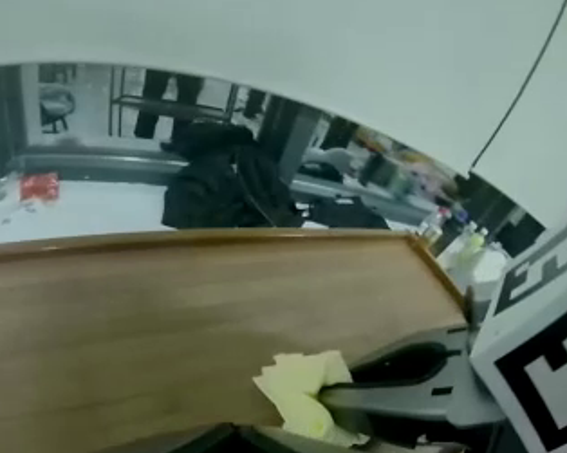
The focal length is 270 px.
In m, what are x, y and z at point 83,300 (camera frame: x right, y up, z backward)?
(-0.147, -0.049, -0.163)

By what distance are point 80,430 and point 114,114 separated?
1.68 meters

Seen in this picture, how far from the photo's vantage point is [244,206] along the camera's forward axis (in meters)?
0.78

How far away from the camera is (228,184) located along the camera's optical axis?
753 mm

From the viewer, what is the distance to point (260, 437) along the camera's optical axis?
7.8cm

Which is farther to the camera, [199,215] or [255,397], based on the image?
[199,215]

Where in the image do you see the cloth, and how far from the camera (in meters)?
(298, 388), 0.165 meters

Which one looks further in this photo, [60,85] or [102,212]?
[60,85]

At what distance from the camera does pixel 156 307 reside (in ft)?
0.61

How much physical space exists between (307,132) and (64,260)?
2.604 feet

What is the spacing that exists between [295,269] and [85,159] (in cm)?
80.4

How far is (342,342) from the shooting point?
0.24m

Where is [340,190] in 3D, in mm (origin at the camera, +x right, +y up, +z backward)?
(247, 159, -1231)

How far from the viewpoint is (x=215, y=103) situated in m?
1.73

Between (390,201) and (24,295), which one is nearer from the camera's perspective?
(24,295)

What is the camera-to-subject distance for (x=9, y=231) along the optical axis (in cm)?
46.3

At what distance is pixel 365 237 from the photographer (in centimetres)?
39.5

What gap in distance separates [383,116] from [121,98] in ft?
4.41
